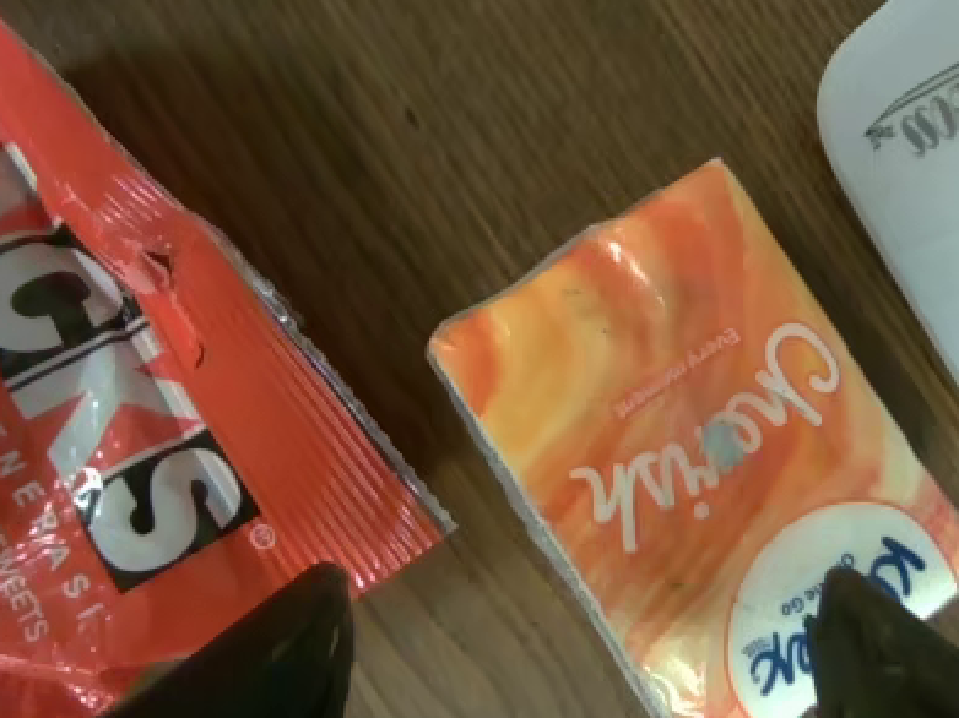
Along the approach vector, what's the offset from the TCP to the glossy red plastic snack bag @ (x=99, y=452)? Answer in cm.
2.0cm or so.

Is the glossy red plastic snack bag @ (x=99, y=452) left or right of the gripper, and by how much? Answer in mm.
66mm left, roughly.

